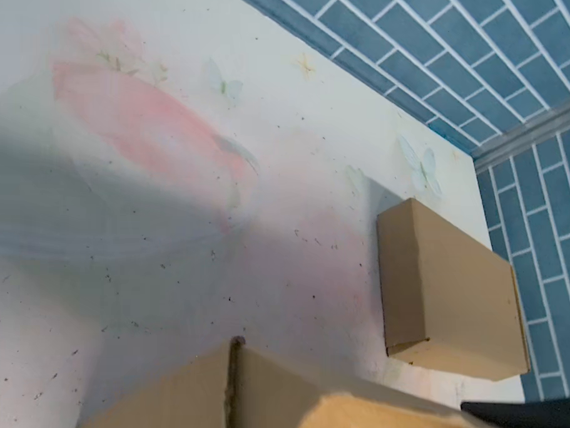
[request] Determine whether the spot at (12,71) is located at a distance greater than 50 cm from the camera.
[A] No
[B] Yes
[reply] A
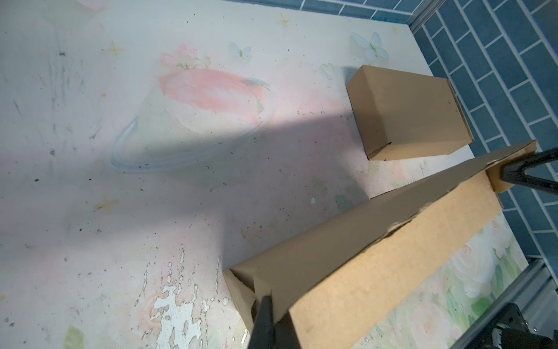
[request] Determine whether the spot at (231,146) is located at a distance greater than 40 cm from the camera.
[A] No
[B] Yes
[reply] A
